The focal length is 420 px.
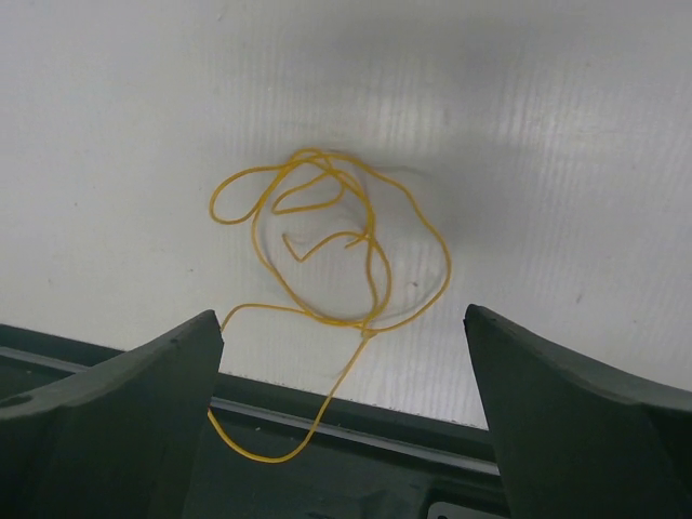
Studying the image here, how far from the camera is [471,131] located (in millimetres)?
190

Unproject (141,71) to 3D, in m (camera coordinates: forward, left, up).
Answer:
(0.220, 0.109, 0.102)

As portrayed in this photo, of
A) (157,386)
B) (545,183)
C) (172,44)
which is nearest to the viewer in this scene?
(157,386)

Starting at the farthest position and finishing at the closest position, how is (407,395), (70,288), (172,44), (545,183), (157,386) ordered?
1. (70,288)
2. (407,395)
3. (172,44)
4. (545,183)
5. (157,386)

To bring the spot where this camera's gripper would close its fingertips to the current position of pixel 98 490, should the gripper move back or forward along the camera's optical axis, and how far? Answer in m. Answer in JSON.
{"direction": "back", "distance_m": 0.074}

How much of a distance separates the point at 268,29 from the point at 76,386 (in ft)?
0.586

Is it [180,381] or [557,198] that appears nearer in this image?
[180,381]

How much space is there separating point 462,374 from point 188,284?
0.557 ft

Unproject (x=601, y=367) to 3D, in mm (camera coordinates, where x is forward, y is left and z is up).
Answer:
(91, -55, -22)

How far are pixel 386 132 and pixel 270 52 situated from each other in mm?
68

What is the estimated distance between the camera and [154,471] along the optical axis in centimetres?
9.5

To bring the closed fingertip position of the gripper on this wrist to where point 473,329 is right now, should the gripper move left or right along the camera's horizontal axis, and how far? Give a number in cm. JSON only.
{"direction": "right", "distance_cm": 4.4}

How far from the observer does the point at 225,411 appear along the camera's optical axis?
28.6 cm

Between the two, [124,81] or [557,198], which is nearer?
[557,198]

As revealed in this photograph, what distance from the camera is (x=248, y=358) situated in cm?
26.6

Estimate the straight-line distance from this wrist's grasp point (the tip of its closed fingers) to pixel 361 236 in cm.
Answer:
7.8

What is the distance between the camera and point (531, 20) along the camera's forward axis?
0.561ft

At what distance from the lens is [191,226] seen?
0.800ft

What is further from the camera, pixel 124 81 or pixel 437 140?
pixel 124 81

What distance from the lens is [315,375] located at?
0.257 m

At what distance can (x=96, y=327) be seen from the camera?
290 mm

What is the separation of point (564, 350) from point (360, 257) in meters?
0.134

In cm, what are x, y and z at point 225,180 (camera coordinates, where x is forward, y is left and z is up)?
(22.9, 6.6, 4.6)

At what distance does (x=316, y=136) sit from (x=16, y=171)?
0.200 metres

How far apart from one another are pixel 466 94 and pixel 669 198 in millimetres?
98

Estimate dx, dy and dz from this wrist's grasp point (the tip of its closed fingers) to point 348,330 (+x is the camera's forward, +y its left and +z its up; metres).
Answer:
(0.091, -0.002, -0.019)

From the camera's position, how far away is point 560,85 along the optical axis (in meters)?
0.176
